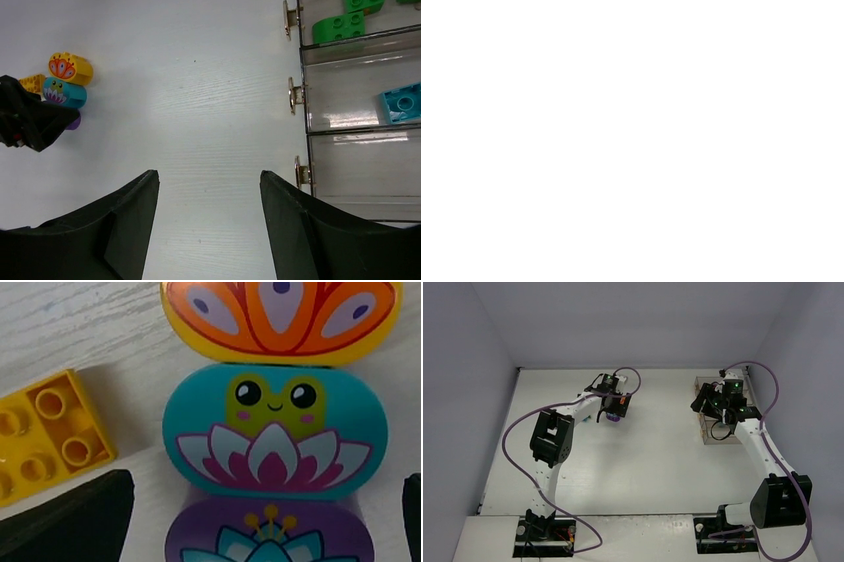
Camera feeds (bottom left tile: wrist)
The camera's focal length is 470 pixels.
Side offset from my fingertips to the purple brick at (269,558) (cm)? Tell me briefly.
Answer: Probably 0.2 cm to the right.
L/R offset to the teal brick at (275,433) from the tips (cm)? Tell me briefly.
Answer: Maybe 0.4 cm to the right.
